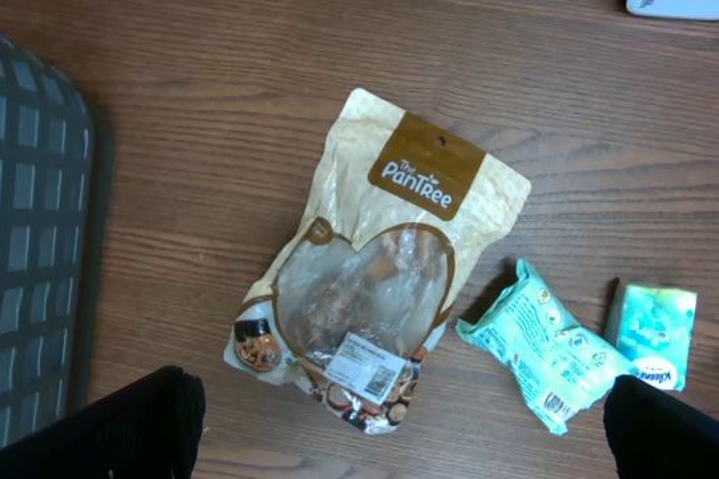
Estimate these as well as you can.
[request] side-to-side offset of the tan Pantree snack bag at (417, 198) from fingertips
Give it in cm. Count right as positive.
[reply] +1.3
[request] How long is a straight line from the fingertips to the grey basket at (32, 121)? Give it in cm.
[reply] 28.1
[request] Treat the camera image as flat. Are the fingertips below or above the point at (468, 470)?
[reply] above
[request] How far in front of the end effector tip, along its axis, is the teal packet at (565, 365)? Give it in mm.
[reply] 169
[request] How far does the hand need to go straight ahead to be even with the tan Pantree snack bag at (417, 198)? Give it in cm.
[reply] 21.7
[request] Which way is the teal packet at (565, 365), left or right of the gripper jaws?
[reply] right
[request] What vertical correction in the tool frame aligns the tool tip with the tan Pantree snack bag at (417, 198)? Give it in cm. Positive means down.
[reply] +3.6
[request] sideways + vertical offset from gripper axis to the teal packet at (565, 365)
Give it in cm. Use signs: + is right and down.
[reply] +12.0, +14.5
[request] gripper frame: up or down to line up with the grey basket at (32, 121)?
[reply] up
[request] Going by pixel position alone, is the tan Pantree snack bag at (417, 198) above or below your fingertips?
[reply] above
